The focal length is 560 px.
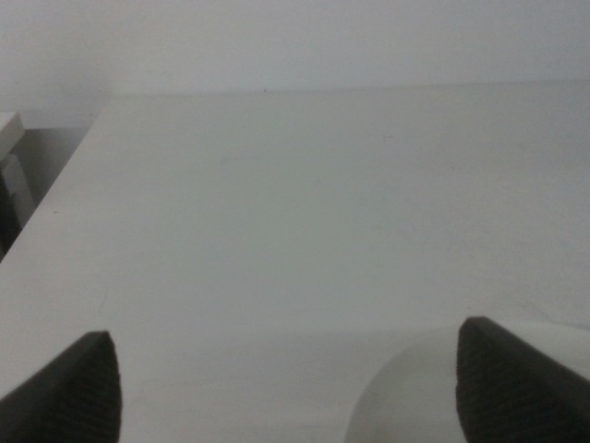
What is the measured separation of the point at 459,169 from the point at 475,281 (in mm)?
146

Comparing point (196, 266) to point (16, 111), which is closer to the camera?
point (196, 266)

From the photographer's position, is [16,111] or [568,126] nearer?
[568,126]

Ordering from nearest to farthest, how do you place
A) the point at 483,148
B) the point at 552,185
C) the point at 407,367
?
the point at 407,367 → the point at 552,185 → the point at 483,148

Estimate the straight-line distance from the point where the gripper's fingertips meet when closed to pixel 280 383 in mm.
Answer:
167

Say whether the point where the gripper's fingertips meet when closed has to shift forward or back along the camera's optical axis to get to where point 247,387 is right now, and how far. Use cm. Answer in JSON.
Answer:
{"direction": "forward", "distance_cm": 15.8}

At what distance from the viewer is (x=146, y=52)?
0.591m

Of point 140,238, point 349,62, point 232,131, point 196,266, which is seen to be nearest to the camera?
point 196,266

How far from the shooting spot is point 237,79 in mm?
606

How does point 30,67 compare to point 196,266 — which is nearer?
point 196,266

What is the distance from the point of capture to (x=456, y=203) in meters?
0.414

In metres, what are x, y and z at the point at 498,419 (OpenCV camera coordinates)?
(0.036, 0.035, 0.101)

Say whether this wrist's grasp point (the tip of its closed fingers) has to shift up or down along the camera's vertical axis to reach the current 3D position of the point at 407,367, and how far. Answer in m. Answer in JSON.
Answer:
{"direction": "down", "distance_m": 0.041}

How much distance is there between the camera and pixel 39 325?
0.320 meters

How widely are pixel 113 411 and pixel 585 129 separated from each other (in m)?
0.511

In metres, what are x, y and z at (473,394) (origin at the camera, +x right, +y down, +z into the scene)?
(0.035, 0.034, 0.110)

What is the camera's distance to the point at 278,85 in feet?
2.003

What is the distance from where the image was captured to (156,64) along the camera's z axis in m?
0.598

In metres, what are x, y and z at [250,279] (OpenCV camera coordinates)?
(-0.028, 0.037, 0.348)

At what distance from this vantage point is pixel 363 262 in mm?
359

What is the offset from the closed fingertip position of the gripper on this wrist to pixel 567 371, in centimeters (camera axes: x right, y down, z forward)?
(4.4, -0.5, -2.6)

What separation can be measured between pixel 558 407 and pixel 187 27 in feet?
1.850

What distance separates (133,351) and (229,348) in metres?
0.052

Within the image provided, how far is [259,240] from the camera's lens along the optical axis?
1.258 feet

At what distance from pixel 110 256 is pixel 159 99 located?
0.979 feet

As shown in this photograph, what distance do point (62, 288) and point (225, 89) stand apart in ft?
1.090

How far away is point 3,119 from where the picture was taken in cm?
57.1
